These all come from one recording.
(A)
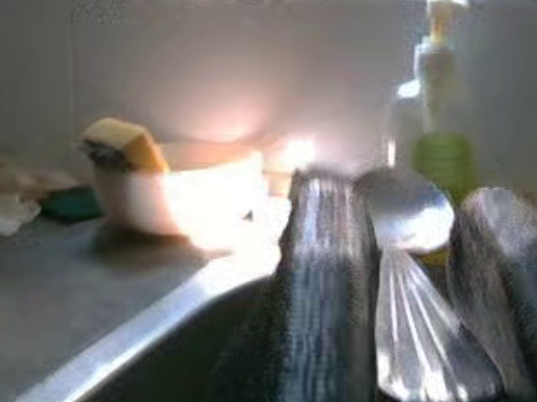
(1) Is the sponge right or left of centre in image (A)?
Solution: left
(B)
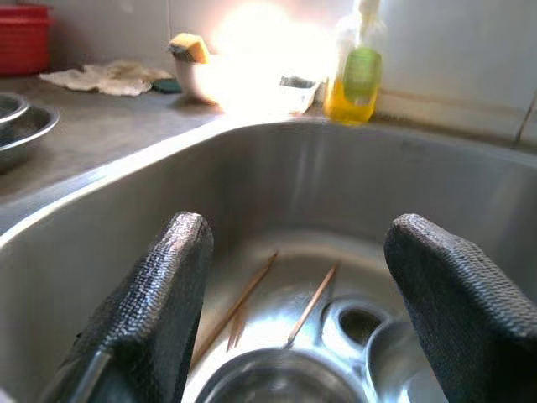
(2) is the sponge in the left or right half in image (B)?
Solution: left
